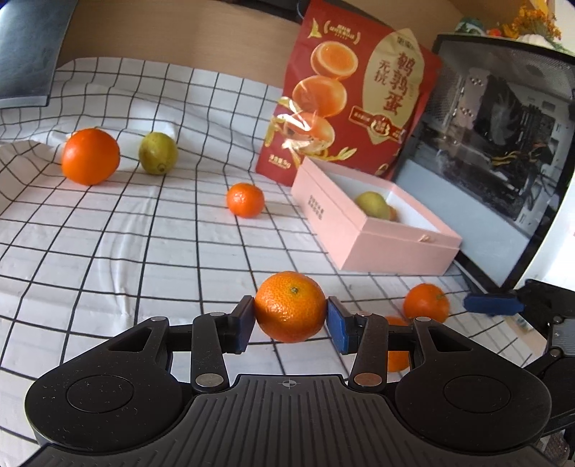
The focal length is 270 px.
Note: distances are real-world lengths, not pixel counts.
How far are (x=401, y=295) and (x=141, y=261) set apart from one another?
26.9 cm

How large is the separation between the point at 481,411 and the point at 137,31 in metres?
0.574

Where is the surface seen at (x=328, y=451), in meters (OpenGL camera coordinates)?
(0.008, -0.041, -0.038)

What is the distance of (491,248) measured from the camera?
0.313 m

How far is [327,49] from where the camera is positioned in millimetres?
360

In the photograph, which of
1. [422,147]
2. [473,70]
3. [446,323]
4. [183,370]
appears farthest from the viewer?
[422,147]

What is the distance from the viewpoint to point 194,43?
0.361 m

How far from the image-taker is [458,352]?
0.062 metres

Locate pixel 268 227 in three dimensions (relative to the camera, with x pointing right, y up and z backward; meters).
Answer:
(-0.023, 0.011, -0.317)

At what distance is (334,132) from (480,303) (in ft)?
1.119

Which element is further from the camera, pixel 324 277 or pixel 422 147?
pixel 422 147

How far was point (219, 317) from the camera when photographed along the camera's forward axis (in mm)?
100

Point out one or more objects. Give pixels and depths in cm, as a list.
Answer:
- pink box (373,248): 28.0 cm
- cloth (108,252): 19.2 cm
- green fruit (371,204): 36.7 cm
- small mandarin (244,199): 30.3 cm

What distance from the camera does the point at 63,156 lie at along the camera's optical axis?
0.220 m

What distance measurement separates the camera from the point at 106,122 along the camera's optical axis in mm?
333

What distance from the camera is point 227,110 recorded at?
447mm

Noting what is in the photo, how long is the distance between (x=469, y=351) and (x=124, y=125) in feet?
1.555

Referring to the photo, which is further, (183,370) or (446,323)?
(446,323)
